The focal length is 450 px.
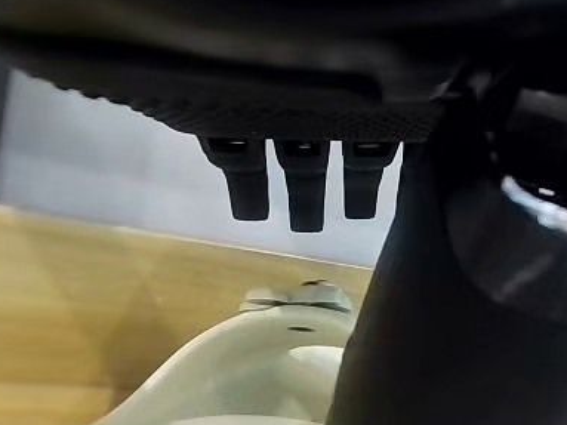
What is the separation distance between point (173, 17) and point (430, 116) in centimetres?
3.7

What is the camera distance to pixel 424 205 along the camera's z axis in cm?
6.2

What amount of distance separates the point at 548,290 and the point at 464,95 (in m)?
0.028

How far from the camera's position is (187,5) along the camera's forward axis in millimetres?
56

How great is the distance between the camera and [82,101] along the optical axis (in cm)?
25.6

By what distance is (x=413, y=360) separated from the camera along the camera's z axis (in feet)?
0.213

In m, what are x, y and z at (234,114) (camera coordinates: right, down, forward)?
(-0.008, -0.016, 0.075)

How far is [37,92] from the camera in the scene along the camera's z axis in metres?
0.253

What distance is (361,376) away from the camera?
0.075 metres

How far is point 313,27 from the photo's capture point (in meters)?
0.056

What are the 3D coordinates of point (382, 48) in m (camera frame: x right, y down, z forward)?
(0.013, -0.021, 0.056)

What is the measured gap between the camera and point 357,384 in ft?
0.250

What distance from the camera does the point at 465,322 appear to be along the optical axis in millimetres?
58

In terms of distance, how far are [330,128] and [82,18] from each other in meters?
0.037

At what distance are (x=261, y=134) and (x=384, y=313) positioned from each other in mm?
38

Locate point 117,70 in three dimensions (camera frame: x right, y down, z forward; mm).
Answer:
(-21, -19, 64)

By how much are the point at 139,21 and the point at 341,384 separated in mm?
66

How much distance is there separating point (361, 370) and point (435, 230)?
0.098ft
